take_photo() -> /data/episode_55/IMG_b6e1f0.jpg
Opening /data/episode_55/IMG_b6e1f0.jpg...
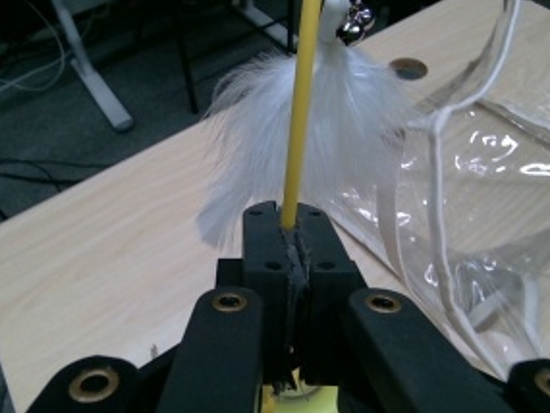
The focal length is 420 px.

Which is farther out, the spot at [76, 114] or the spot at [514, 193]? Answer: Of the spot at [76, 114] and the spot at [514, 193], the one sitting further away is the spot at [76, 114].
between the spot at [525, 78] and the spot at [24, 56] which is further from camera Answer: As for the spot at [525, 78] and the spot at [24, 56], the farther away is the spot at [24, 56].
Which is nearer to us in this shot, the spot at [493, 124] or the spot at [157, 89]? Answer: Of the spot at [493, 124] and the spot at [157, 89], the shallower in depth is the spot at [493, 124].
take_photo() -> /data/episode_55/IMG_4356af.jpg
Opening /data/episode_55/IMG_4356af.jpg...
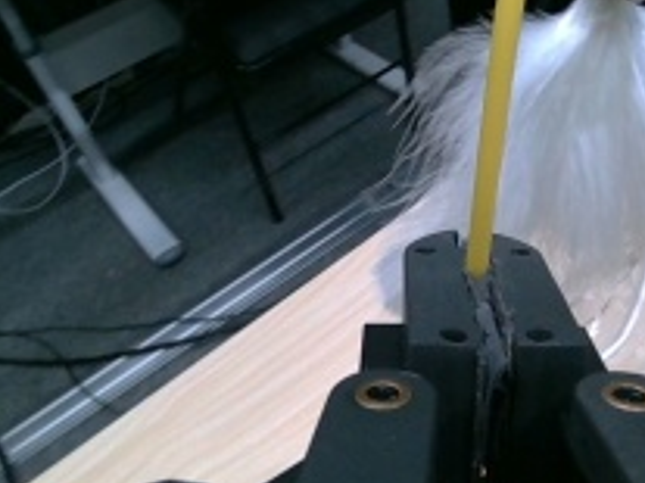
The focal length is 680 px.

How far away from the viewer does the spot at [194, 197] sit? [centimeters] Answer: The distance from the camera to the spot at [194, 197] is 170.7 cm.
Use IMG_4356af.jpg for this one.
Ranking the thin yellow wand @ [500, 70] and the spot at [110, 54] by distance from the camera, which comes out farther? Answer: Ranking the thin yellow wand @ [500, 70] and the spot at [110, 54] by depth, the farther comes out as the spot at [110, 54].
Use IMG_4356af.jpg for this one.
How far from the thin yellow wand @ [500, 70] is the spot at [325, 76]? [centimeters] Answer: In the real scene, the spot at [325, 76] and the thin yellow wand @ [500, 70] are separated by 191.8 cm, point to point.
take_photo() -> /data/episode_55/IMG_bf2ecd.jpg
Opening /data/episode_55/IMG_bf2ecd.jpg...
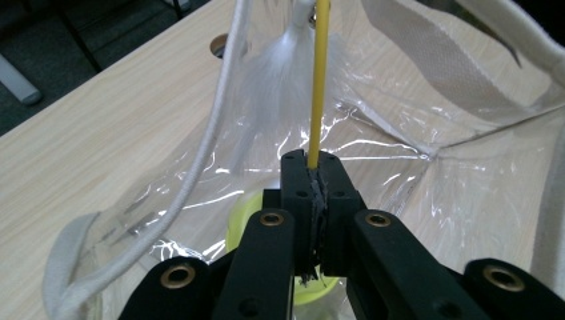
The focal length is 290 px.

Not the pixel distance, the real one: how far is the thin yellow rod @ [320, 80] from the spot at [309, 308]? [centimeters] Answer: Straight-line distance, the thin yellow rod @ [320, 80] to the spot at [309, 308]: 18.7 cm.
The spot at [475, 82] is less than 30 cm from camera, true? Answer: Yes.
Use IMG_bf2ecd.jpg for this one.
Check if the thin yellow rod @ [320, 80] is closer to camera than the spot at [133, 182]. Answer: Yes.
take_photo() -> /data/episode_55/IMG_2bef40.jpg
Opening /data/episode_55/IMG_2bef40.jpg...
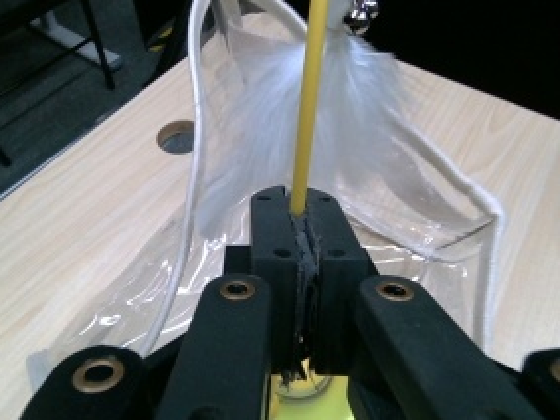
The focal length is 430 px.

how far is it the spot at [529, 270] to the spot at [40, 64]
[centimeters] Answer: Measured point to point, the spot at [529, 270] and the spot at [40, 64] are 168.0 cm apart.
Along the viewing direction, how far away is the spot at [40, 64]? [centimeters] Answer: Seen from the camera, the spot at [40, 64] lies at a depth of 150.9 cm.
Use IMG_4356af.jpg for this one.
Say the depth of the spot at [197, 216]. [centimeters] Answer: Relative to the camera, the spot at [197, 216] sits at a depth of 165.5 cm.
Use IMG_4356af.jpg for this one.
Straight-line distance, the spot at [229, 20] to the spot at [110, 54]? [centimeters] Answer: A straight line from the spot at [229, 20] to the spot at [110, 54] would be 46.7 cm long.
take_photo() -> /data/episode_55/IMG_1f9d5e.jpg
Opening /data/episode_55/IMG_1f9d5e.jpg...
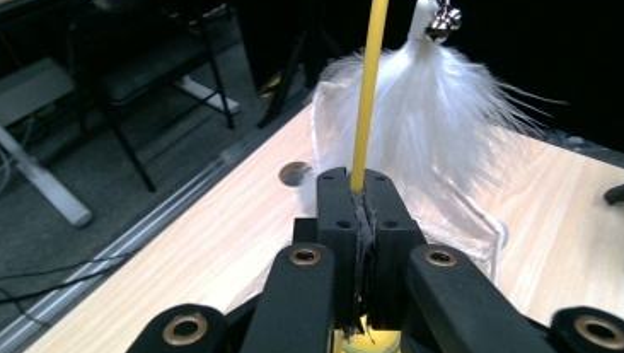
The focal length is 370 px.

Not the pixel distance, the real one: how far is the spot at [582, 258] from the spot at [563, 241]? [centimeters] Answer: The vector from the spot at [582, 258] to the spot at [563, 241] has a length of 2.6 cm.
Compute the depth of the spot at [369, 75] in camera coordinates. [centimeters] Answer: The z-distance from the camera to the spot at [369, 75] is 9.1 cm.
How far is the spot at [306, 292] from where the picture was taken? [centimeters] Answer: The camera depth at the spot at [306, 292] is 6.2 cm.
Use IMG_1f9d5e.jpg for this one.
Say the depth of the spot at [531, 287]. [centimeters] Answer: The estimated depth of the spot at [531, 287] from the camera is 39.5 cm.
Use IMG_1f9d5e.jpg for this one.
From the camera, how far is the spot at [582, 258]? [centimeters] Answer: The image puts the spot at [582, 258] at a depth of 41.2 cm.
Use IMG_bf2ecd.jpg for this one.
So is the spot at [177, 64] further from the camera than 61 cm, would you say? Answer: No.
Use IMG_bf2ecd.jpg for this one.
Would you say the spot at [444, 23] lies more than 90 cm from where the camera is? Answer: No.
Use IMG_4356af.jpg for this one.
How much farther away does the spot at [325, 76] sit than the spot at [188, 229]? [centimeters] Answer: The spot at [325, 76] is farther from the camera than the spot at [188, 229] by 32.1 cm.
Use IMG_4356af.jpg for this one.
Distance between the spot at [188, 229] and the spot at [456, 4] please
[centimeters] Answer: The straight-line distance between the spot at [188, 229] and the spot at [456, 4] is 94.7 cm.
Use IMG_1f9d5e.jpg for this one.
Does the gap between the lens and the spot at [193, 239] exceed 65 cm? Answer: No.
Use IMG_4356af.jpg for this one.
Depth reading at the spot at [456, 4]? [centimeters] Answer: In camera coordinates, the spot at [456, 4] has a depth of 184.6 cm.
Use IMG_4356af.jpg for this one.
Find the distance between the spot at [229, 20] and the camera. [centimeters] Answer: As far as I can tell, the spot at [229, 20] is 133.5 cm from the camera.
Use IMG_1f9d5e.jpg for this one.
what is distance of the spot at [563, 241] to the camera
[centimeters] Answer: The camera is separated from the spot at [563, 241] by 43.0 cm.
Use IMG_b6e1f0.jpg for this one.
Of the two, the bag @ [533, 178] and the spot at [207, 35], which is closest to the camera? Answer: Between the bag @ [533, 178] and the spot at [207, 35], the one closer to the camera is the bag @ [533, 178].
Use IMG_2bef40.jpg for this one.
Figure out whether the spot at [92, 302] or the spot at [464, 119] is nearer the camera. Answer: Weighing the spot at [464, 119] against the spot at [92, 302] for camera distance, the nearer is the spot at [92, 302].
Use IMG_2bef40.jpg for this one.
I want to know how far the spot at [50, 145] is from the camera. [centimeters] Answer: The distance from the camera to the spot at [50, 145] is 128.0 cm.
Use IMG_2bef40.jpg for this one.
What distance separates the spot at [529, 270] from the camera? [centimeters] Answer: In camera coordinates, the spot at [529, 270] has a depth of 37.0 cm.
